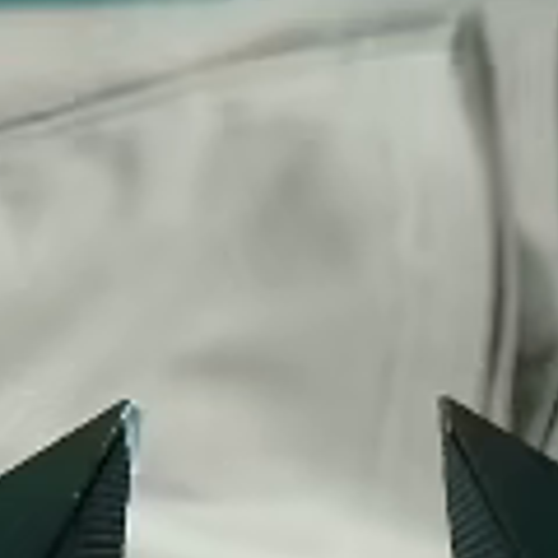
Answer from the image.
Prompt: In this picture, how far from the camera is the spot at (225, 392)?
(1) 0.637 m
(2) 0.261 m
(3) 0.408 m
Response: 2

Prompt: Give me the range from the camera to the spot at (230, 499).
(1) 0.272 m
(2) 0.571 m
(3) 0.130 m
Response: 1

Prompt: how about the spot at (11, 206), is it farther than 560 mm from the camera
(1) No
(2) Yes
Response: 1

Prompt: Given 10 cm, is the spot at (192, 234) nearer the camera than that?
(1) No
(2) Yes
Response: 1

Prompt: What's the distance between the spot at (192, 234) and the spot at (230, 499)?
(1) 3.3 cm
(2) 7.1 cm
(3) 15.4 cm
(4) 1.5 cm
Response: 2

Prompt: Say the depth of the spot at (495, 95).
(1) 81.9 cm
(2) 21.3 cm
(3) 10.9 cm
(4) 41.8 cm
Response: 2

